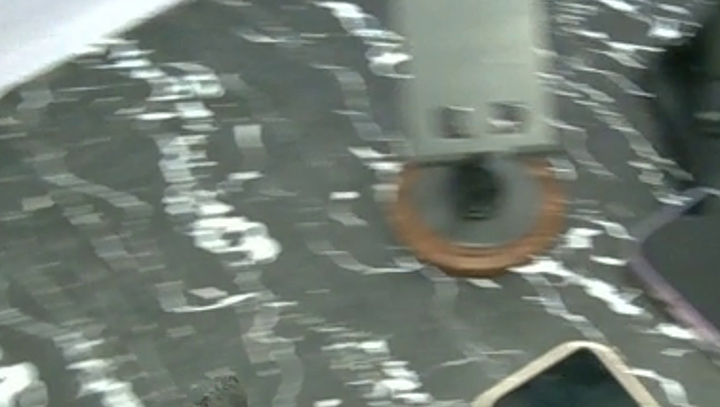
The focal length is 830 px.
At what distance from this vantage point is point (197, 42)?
21.89 inches

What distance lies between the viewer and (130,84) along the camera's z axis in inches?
21.09

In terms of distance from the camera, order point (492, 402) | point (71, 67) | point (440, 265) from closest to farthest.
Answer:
point (492, 402) → point (440, 265) → point (71, 67)

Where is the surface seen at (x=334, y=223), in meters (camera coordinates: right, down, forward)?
(-0.012, 0.012, 0.458)

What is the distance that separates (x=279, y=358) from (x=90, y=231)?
131mm

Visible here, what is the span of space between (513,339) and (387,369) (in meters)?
0.07

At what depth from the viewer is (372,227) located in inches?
17.92

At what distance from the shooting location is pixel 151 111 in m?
0.52

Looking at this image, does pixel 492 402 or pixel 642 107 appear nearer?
pixel 492 402

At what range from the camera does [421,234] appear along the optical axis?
44.1 cm

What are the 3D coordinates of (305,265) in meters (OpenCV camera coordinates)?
(-0.027, 0.033, 0.443)

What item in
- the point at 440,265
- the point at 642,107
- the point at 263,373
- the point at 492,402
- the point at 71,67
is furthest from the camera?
the point at 71,67

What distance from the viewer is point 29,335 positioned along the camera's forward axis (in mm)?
429

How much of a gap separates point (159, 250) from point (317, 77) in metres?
0.15

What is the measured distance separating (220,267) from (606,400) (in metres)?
0.21

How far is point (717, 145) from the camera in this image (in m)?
0.47

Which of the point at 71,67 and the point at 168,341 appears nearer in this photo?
the point at 168,341

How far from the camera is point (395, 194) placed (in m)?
0.46

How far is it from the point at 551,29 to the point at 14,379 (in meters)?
0.38

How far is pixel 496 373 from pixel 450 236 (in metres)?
0.08

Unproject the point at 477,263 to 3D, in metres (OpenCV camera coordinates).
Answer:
(0.062, 0.031, 0.428)

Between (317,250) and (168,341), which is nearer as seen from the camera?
(168,341)

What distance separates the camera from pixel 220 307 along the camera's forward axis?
43.1 centimetres
